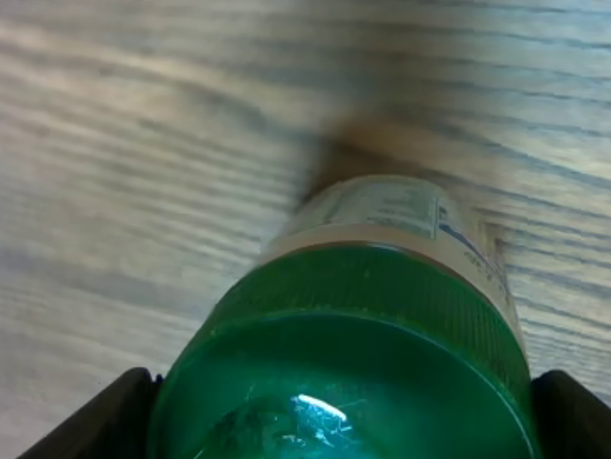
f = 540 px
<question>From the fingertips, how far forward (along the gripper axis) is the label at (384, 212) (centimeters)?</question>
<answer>3.2 centimeters</answer>
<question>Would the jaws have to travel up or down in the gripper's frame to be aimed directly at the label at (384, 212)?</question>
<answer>up</answer>
